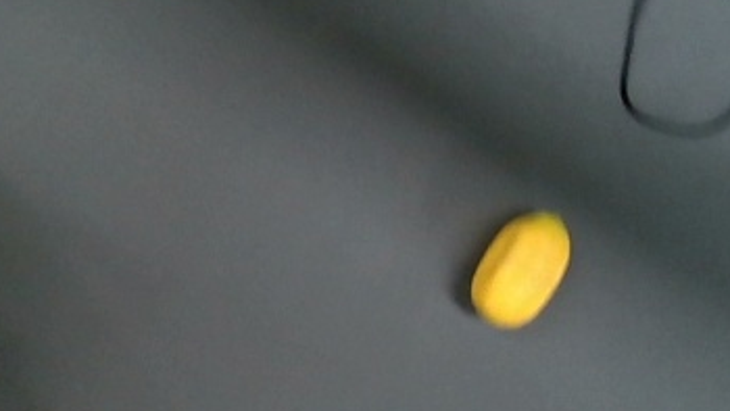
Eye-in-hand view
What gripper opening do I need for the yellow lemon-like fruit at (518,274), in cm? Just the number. 5.3
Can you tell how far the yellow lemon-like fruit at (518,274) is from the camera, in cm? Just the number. 55.8
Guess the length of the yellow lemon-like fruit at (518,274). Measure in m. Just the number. 0.089
